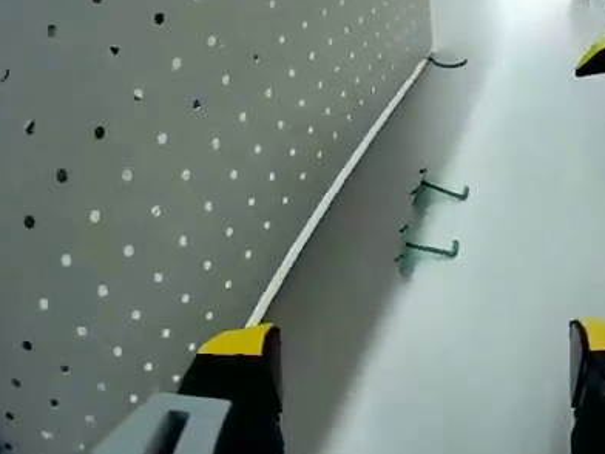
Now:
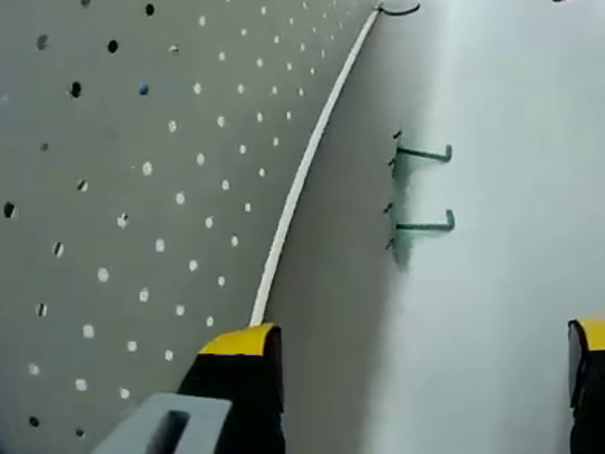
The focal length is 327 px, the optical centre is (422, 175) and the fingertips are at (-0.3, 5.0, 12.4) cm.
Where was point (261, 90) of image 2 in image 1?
[298, 127]
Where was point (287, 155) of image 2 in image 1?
[312, 188]
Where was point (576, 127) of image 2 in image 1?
[585, 187]
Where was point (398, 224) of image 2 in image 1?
[408, 243]
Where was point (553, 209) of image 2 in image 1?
[550, 252]
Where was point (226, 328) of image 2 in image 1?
[224, 326]
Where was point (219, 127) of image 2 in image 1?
[255, 153]
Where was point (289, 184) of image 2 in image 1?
[309, 213]
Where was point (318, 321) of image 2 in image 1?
[318, 317]
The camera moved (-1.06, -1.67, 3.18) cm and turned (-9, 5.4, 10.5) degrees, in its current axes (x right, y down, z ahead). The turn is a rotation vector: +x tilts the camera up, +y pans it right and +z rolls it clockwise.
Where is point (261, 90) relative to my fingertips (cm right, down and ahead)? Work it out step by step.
In image 1: (298, 127)
Lens distortion: too large to triangulate
Depth ≈ 19.2 cm
Right of the camera ≈ -10.6 cm
Down from the camera ≈ -5.6 cm
From the fingertips = (right, down, depth) - fingertips = (-10.6, -5.6, 19.2) - (-0.3, 5.0, 12.4) = (-10.3, -10.6, 6.8) cm
Would the fingertips close on that exact spot? no
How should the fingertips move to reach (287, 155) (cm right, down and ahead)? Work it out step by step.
In image 1: (312, 188)
Lens distortion: too large to triangulate
Depth ≈ 23.2 cm
Right of the camera ≈ -10.1 cm
Down from the camera ≈ -1.5 cm
From the fingertips = (right, down, depth) - fingertips = (-10.1, -1.5, 23.2) - (-0.3, 5.0, 12.4) = (-9.8, -6.5, 10.8) cm
Would the fingertips close on that exact spot? no
